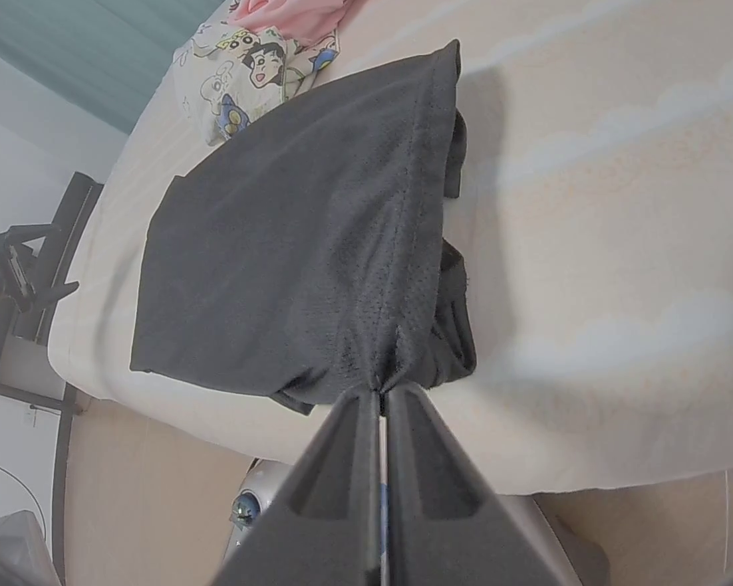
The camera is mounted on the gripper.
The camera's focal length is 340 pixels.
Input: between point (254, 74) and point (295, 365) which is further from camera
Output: Given point (254, 74) and point (295, 365), the farther one from the lens is point (254, 74).
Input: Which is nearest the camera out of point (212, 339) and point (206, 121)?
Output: Of point (212, 339) and point (206, 121), the one in front from the camera's view is point (212, 339).
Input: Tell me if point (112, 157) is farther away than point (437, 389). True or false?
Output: true
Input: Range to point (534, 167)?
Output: The distance between the lens and point (534, 167) is 12.5 centimetres.
